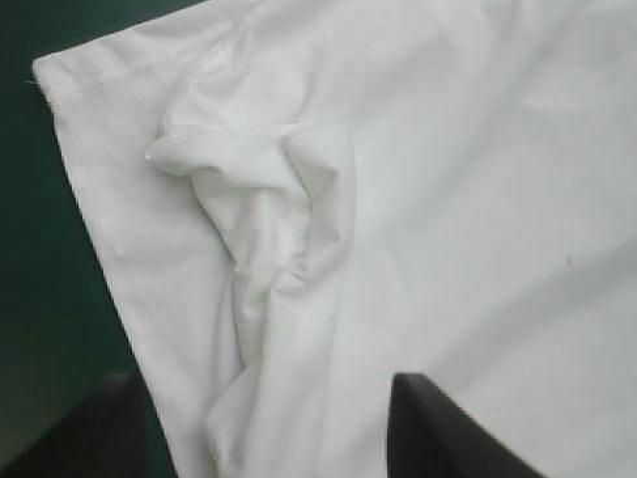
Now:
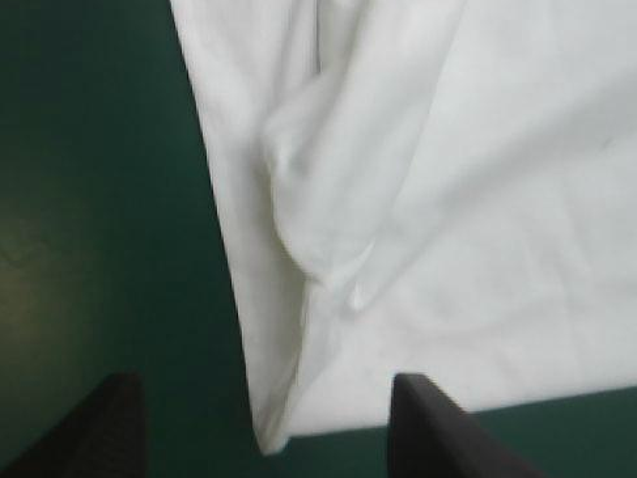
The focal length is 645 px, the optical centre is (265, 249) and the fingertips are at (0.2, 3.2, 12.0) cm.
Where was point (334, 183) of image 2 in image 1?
[264, 468]
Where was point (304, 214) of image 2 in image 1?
out of view
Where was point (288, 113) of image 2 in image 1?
[223, 406]
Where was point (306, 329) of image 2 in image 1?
out of view
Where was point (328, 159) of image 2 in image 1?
[256, 450]
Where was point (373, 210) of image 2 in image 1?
out of view
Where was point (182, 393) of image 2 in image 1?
out of view
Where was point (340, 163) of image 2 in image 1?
[266, 451]
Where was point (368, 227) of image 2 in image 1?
out of view
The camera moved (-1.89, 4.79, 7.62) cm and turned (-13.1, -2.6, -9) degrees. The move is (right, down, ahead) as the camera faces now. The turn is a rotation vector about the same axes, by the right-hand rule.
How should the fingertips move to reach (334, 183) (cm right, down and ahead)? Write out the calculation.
Same point in image 1: (264, 468)
Lens distortion: small
Corrected for the turn = (264, 468) rotated by (13.1, 2.6, 9) degrees = (271, 313)
Disparity in y = 313 - 183 = 130 px
Pixels from centre = 313 - 249 = 64 px
Depth = (focal length × move down - pixels from centre × move ahead) / disparity = (645 × 4.79 - 64 × 7.62) / 130 = (3089.55 - 487.68) / 130 = 2601.87 / 130 = 20.0 cm
Right of the camera = (x - centre x) × depth / focal length = (334 - 265) × 20.0 / 645 = 2.1 cm
Down from the camera = (y - centre y) × depth / focal length = (183 - 249) × 20.0 / 645 = -2.0 cm
Offset = (right, down, depth) - fingertips = (2.1, -2.0, 20.0) - (0.2, 3.2, 12.0) = (1.9, -5.2, 8.0) cm
Between the fingers? no
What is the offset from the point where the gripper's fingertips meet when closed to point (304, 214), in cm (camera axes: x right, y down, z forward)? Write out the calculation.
Same point in image 1: out of view, so can't triangulate
Depth ≈ 20.0 cm
Right of the camera = (x - centre x) × depth / focal length = (304 - 265) × 20.0 / 645 = 1.2 cm
Down from the camera = (y - centre y) × depth / focal length = (214 - 249) × 20.0 / 645 = -1.1 cm
Offset = (right, down, depth) - fingertips = (1.2, -1.1, 20.0) - (0.2, 3.2, 12.0) = (1.0, -4.3, 8.0) cm
Between the fingers? no
